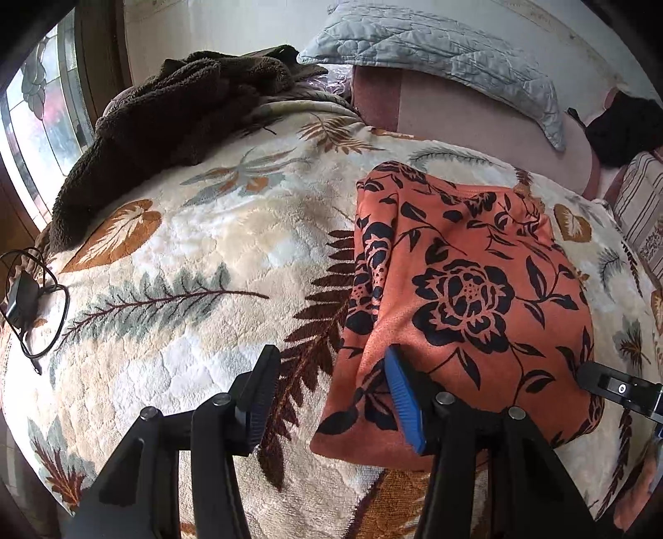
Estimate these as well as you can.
Is the spot at pixel <529, 323> or is the spot at pixel <466, 377> the farther one from the camera? spot at pixel <529, 323>
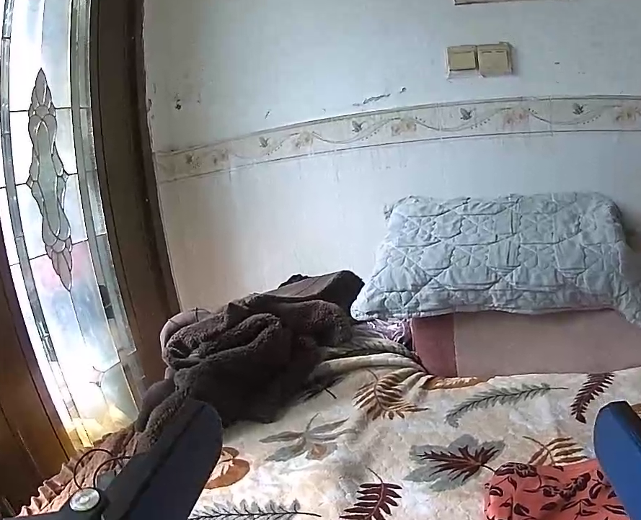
Is the spot at pixel <248, 342> or is the spot at pixel <335, 493> the farther one from the camera? spot at pixel <248, 342>
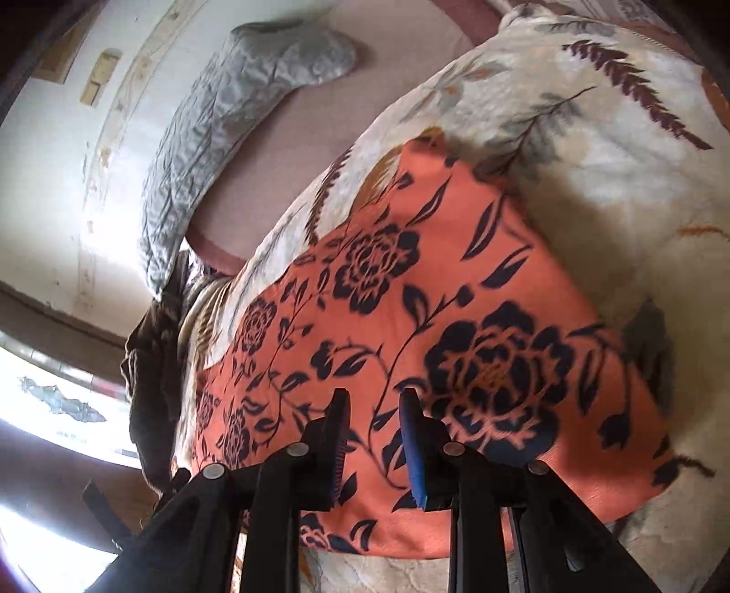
Is the spot at pixel <294, 417> or is the spot at pixel <353, 412> the farther one from the camera? spot at pixel <294, 417>
